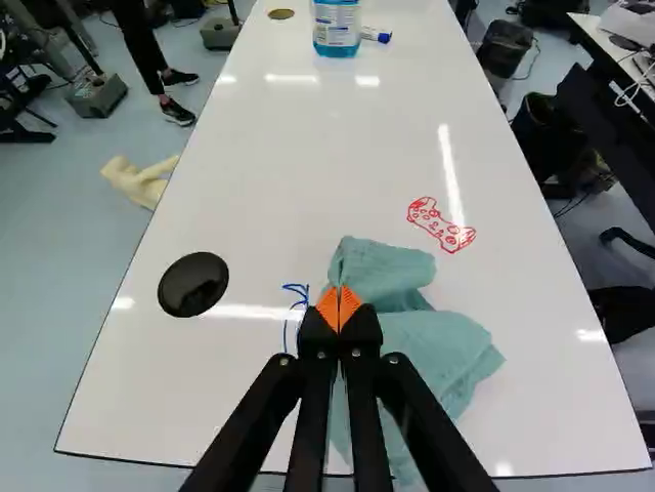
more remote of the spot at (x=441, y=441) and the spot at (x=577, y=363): spot at (x=577, y=363)
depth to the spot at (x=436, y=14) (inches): 27
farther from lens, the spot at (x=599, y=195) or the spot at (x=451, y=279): spot at (x=599, y=195)
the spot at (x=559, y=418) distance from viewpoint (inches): 9
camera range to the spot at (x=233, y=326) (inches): 11
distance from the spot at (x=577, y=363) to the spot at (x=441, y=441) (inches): 12
